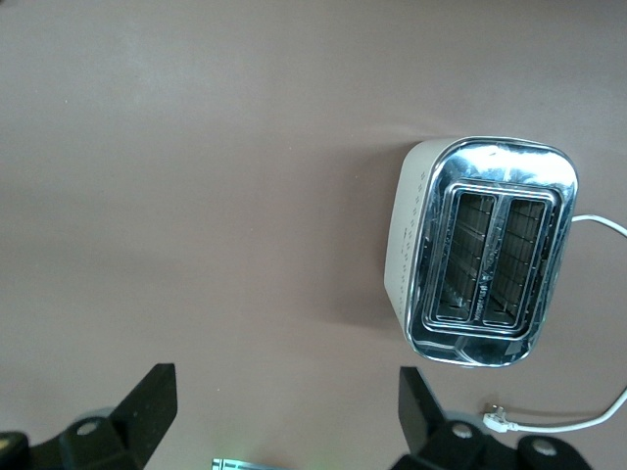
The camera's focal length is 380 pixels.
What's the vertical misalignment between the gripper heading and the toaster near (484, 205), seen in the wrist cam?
up: 0.065 m
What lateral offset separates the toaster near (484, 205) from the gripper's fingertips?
right: 0.195 m
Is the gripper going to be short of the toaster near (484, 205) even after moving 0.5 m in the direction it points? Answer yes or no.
no
